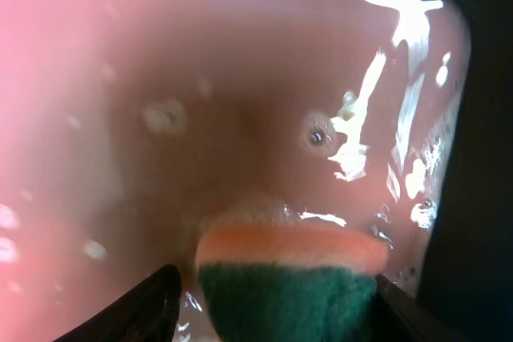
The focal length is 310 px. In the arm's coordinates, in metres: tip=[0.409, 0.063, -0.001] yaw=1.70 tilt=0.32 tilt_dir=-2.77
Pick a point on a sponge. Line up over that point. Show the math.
Sponge: at (292, 249)
Where the gripper would land: (265, 281)
Error right in the picture ≈ 0.007 m
Error up in the picture ≈ 0.017 m
Picture right, in the arm's axes = (cos(yaw), sin(yaw)) = (cos(1.70), sin(1.70)) = (-0.129, 0.992)
Picture up, in the arm's axes = (-sin(yaw), cos(yaw)) = (-0.992, -0.129)
Move = error right × picture right + error up × picture up = 0.007 × (-0.129, 0.992) + 0.017 × (-0.992, -0.129) = (-0.018, 0.005) m
New position = tip + move = (0.409, 0.063) + (-0.018, 0.005) = (0.391, 0.068) m
Distance to move = √((-0.018)² + 0.005²) = 0.019 m
Lined up before moving (within 0.02 m)? 0.019 < 0.02, so yes
